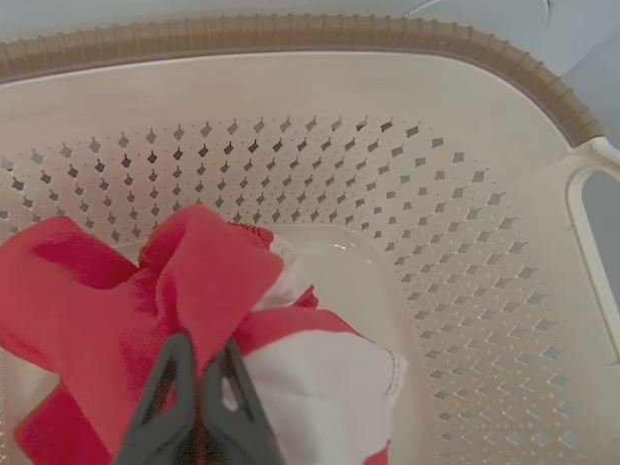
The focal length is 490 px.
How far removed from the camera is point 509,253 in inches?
8.92

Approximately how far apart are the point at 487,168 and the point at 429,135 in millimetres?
29

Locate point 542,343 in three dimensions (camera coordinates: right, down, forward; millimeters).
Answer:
(93, 46, 213)

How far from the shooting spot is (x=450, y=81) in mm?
224

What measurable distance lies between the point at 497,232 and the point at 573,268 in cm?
3.4

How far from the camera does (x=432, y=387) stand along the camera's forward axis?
0.253 metres

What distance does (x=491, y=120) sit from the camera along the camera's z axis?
22.3 cm

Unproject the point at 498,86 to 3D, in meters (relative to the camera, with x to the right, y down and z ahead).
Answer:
(0.072, -0.056, 0.216)

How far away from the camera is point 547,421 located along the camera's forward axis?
0.208 m

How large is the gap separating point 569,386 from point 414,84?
138mm

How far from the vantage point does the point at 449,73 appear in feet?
0.727

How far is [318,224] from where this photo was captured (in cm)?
31.2

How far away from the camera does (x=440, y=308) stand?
0.255 m

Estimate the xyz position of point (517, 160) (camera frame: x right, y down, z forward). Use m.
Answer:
(0.082, -0.028, 0.220)

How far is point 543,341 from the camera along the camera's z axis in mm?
212

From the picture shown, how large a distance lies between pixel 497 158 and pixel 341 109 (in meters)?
0.071
